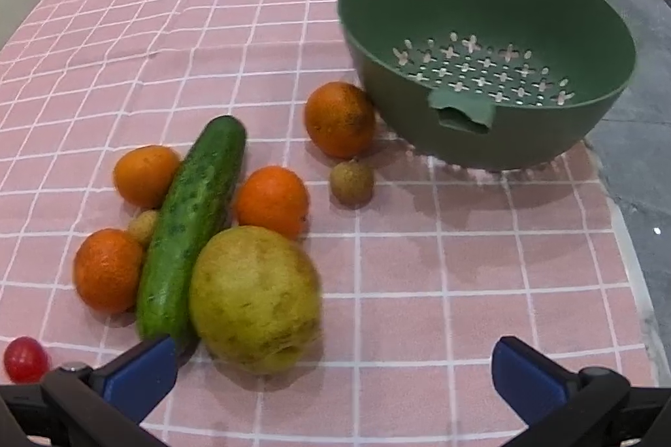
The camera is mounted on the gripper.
Query: Is the green colander seen at (487, 70)'s pixel x-coordinate greater than half the image width?
A: no B: yes
Result: B
Query: If the centre marker had to be moved to sit on the cucumber seen at (192, 219), should the marker go right or left?
A: left B: right
Result: A
Query: To close the gap between the green colander seen at (487, 70) and the cucumber seen at (192, 219) by moving only the cucumber seen at (192, 219), which way should the arm slide it in the image, left or right?
A: left B: right
Result: B
Query: Would it be a mistake to say the green colander seen at (487, 70) is bigger than the pear seen at (256, 298)?
A: yes B: no
Result: B
Query: Suppose the robot's fingers can barely span the pear seen at (256, 298). Would they span the green colander seen at (487, 70)?
A: no B: yes
Result: A
Query: Going from the top of the image toward the bottom, which do you get to later: the pear seen at (256, 298) or the cucumber seen at (192, 219)?
A: the cucumber B: the pear
Result: B
